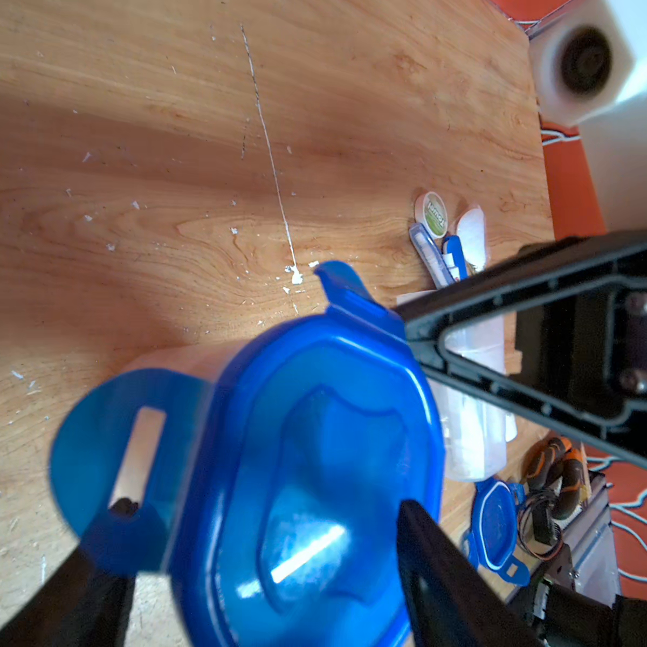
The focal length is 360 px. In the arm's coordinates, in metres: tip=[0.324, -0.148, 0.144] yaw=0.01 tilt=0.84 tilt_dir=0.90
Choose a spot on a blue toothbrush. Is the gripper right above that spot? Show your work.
Blue toothbrush: at (432, 252)
Where the gripper would land: (139, 442)
Offset right in the picture ≈ 0.264 m
Offset up in the picture ≈ 0.142 m
Picture right, in the arm's axes = (cos(yaw), sin(yaw)) = (cos(0.01), sin(0.01)) = (1.000, 0.010)
Picture up, in the arm's axes = (-sin(yaw), cos(yaw)) = (-0.010, 1.000)
Move = offset right × picture right + offset up × picture up = 0.264 × (1.000, 0.010) + 0.142 × (-0.010, 1.000) = (0.263, 0.145) m
Target = tip + move = (0.324, -0.148) + (0.263, 0.145) = (0.587, -0.003) m
Distance to move = √(0.263² + 0.145²) = 0.300 m
Lined up (within 0.02 m)? 0.300 ≥ 0.02, so no
